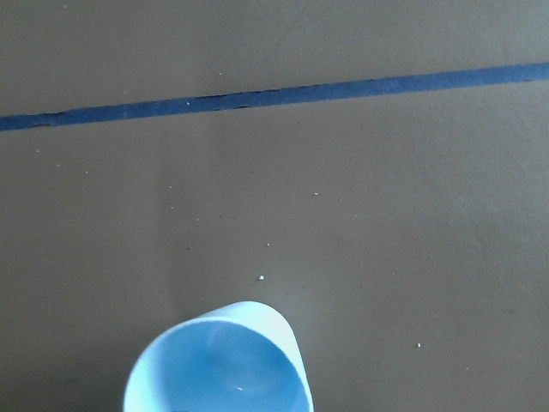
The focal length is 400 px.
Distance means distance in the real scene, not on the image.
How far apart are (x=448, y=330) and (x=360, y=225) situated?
80 mm

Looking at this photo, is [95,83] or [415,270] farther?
[95,83]

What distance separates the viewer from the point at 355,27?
24.4 cm

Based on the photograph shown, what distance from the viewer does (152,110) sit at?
0.25m

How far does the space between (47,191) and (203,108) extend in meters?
0.12

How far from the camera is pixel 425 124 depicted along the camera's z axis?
0.783 ft

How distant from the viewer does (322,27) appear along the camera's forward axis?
9.67 inches

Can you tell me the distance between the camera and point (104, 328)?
0.25m

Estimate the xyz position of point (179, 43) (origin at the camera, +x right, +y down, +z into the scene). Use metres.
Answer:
(-0.061, -0.103, 0.254)

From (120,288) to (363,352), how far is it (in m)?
0.16

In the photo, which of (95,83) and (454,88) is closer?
(454,88)

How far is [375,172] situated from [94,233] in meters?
0.18

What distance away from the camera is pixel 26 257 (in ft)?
0.85

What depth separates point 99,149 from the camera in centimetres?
25.7

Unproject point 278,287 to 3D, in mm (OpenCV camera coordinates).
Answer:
(2, 51, 244)

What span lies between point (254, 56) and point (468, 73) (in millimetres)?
130

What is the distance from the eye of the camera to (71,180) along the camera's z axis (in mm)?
258

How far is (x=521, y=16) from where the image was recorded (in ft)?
0.77

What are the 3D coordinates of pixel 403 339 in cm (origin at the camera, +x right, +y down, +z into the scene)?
(7.6, 8.0, 23.7)

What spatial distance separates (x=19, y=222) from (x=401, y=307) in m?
0.25

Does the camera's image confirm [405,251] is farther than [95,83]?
No
